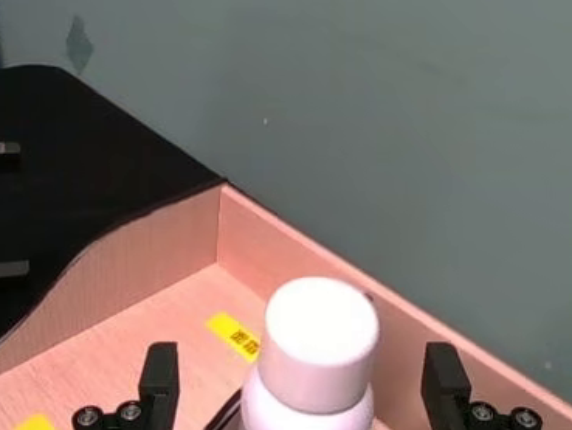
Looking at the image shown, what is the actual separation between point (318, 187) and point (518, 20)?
0.224 m

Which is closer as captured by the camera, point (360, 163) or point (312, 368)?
point (312, 368)

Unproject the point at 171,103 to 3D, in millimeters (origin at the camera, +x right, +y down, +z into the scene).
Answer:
(-122, -119, 642)

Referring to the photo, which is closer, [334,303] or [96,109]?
[334,303]

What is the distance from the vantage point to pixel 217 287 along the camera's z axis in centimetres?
35.0

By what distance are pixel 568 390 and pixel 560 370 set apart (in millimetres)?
15

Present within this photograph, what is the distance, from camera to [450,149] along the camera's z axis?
0.417m

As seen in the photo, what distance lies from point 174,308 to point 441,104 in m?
0.220

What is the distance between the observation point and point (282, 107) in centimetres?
52.2

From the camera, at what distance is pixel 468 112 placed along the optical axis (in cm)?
39.7

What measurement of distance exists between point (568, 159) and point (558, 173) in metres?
0.011

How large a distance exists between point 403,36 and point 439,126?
66 mm

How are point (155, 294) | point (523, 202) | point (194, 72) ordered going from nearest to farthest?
1. point (155, 294)
2. point (523, 202)
3. point (194, 72)

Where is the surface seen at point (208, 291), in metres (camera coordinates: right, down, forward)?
(-0.044, 0.042, 0.347)

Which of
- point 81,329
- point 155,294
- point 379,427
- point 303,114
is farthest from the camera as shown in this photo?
point 303,114

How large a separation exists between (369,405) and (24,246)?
38.0 centimetres

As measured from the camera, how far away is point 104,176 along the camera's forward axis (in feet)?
1.939

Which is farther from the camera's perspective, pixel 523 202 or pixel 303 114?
pixel 303 114

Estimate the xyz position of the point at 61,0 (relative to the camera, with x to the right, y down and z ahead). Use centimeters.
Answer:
(-28.2, -26.8, 73.9)

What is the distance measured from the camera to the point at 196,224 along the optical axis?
33.8 centimetres

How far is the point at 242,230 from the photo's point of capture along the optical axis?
338 millimetres

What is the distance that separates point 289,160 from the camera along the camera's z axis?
1.774 ft

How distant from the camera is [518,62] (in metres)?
0.361
